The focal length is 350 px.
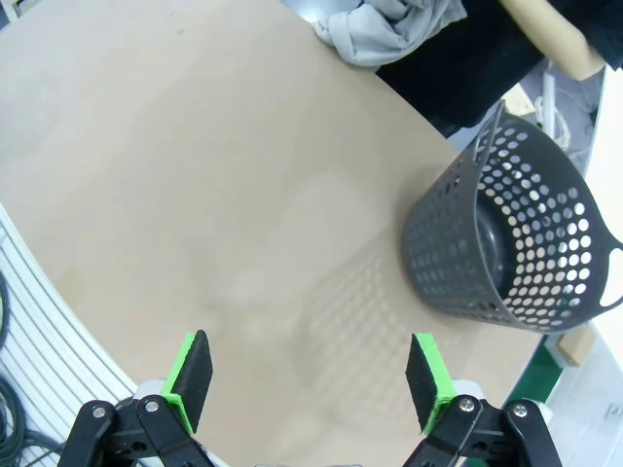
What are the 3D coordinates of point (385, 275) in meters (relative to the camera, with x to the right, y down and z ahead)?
(0.102, 0.046, 0.478)

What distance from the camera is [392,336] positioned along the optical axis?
0.462 metres

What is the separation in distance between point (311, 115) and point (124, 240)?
322 millimetres

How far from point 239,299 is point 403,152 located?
0.329m

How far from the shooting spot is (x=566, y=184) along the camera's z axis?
1.304ft

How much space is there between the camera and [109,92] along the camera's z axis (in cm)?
44.7

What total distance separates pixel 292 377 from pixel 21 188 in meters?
0.476

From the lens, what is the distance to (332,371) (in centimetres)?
43.5

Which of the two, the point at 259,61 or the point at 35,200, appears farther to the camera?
the point at 259,61

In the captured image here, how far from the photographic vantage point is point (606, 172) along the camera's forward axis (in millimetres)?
698

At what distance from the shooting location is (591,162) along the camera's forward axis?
68.8 cm

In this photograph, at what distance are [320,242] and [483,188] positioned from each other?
11.09 inches

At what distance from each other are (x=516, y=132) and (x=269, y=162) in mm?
339

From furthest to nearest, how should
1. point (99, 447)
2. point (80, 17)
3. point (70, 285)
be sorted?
1. point (80, 17)
2. point (70, 285)
3. point (99, 447)

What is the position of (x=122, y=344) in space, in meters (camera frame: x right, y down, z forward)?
(-0.238, 0.128, 0.385)

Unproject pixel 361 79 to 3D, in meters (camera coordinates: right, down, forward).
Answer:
(0.083, -0.273, 0.543)

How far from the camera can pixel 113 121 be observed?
1.443 ft

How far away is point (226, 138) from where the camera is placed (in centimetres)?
47.0

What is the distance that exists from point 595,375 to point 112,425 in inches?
72.06

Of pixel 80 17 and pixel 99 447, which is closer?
pixel 99 447

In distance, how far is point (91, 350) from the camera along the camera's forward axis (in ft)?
1.224

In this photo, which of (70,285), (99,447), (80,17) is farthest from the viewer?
(80,17)

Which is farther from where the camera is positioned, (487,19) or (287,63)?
(287,63)
